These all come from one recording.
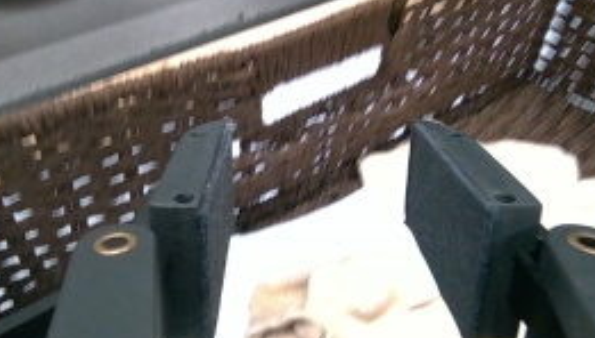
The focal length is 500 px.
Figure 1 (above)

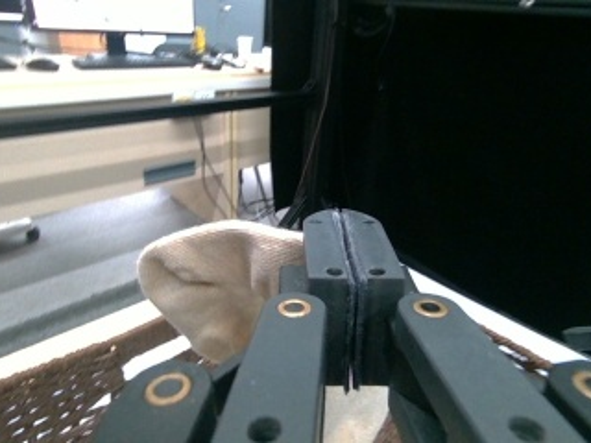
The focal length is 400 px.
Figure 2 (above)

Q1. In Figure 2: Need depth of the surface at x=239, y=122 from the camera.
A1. Roughly 1711 mm

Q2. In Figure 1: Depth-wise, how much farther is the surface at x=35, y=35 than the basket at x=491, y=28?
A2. Roughly 1179 mm

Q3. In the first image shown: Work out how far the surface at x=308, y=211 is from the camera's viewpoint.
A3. Roughly 288 mm

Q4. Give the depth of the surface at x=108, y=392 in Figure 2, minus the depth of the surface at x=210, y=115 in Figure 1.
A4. 96 mm

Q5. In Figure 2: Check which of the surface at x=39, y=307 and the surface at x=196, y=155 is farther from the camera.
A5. The surface at x=196, y=155

